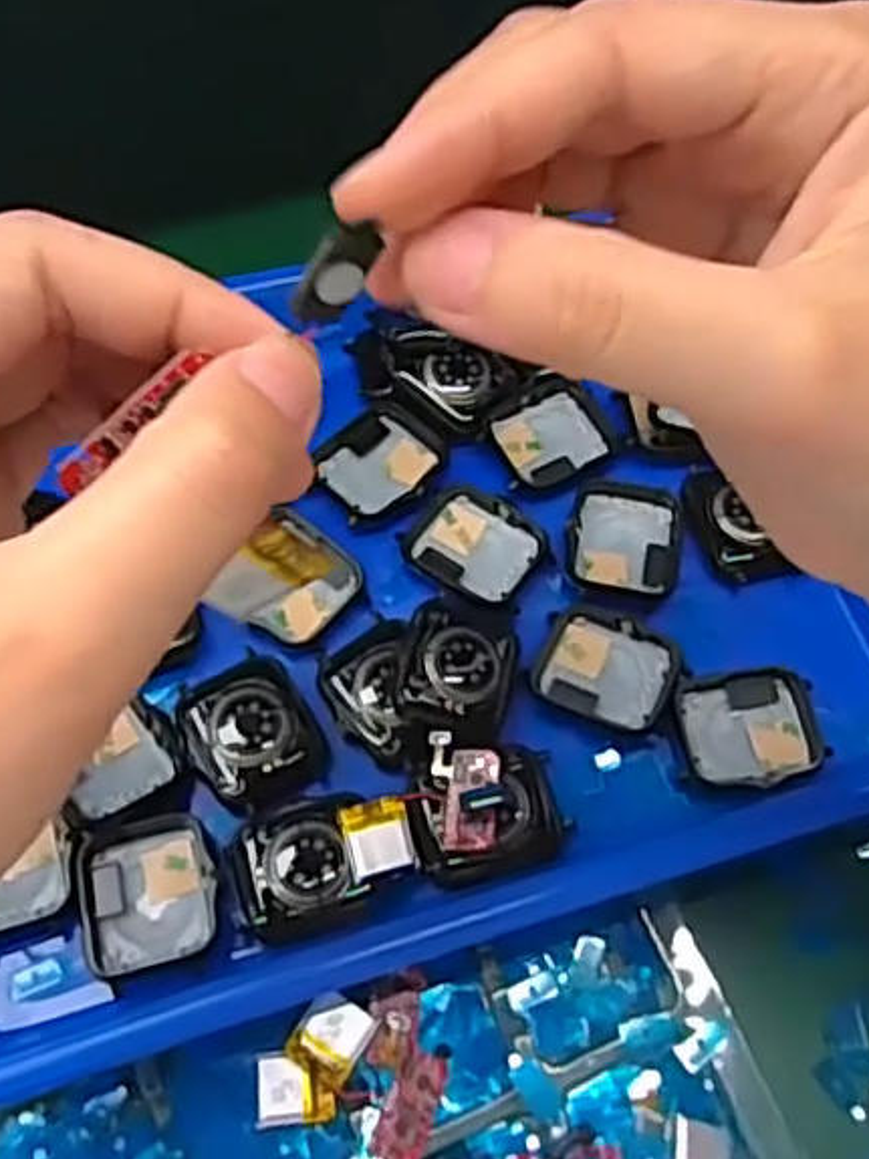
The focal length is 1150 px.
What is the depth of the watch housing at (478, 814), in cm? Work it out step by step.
Endpoints: (409, 819), (563, 820)
True span ≈ 4.6 cm
Apparent span = √((563 - 409)² + (820 - 819)²) = 154 px
Depth = focal length · true span / apparent span = 1150 · 4.6 / 154 = 34.4 cm
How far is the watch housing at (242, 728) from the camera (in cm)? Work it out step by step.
Endpoints: (219, 675), (283, 803)
True span ≈ 4.3 cm
Apparent span = √((283 - 219)² + (803 - 675)²) = 143 px
Depth = focal length · true span / apparent span = 1150 · 4.3 / 143 = 34.6 cm
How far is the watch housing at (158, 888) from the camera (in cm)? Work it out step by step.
Endpoints: (148, 820), (148, 972)
True span ≈ 4.3 cm
Apparent span = 972 - 820 = 152 px
Depth = focal length · true span / apparent span = 1150 · 4.3 / 152 = 32.5 cm
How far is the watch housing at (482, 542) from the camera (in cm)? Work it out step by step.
Endpoints: (425, 514), (523, 586)
True span ≈ 4.0 cm
Apparent span = √((523 - 425)² + (586 - 514)²) = 122 px
Depth = focal length · true span / apparent span = 1150 · 4.0 / 122 = 37.7 cm
